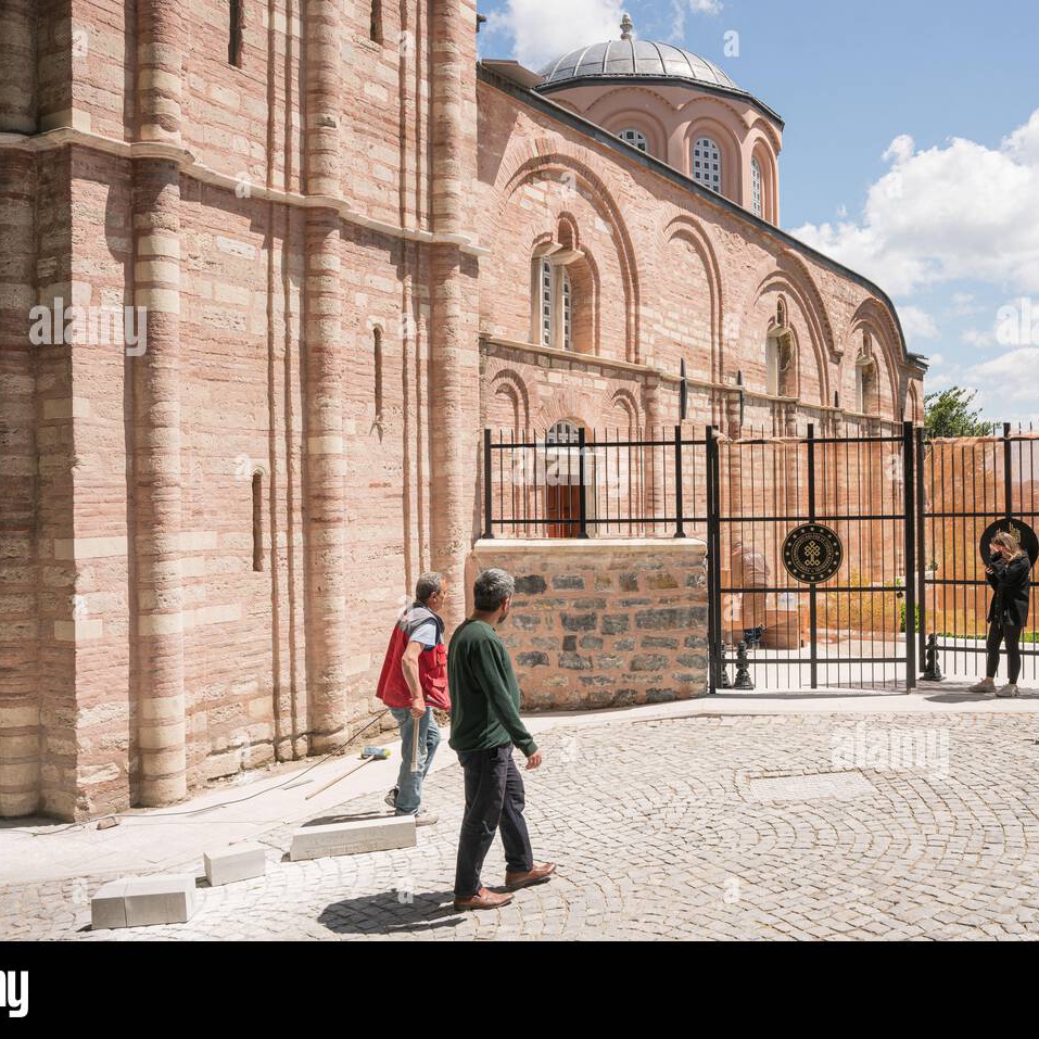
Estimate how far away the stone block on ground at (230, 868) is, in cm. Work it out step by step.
Edge pixels: (204, 870), (266, 857)
Real size ≈ 39.8 cm
Apparent size = sqrt((266 - 204)^2 + (870 - 857)^2) = 63 px
Focal length ≈ 1000 px
Distance = focal length * real size / apparent size = 1000 * 39.8 / 63 = 631.7 cm
